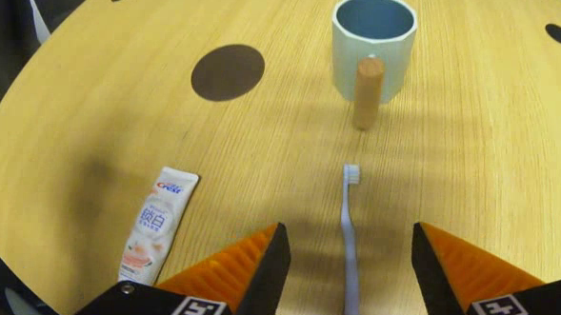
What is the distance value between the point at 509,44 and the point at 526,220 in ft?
0.888

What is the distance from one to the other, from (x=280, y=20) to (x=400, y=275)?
36.7 cm

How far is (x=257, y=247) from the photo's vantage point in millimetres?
139

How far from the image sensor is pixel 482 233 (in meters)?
0.214

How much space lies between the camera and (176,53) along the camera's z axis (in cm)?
37.3

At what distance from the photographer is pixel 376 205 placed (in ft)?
0.807

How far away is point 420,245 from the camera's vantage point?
13.6cm

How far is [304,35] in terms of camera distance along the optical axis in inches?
13.80

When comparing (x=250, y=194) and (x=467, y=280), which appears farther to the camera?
(x=250, y=194)

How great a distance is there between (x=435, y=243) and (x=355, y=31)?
0.251 meters

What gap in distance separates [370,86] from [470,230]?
0.539 feet

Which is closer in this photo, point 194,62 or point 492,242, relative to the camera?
point 492,242

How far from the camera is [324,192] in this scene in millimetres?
260

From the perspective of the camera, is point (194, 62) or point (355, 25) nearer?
point (355, 25)

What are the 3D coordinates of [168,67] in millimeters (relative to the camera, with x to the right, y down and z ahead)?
(-151, -124, 363)

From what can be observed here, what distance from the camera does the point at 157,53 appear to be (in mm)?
380

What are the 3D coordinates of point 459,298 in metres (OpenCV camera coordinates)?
(0.056, 0.059, 0.082)
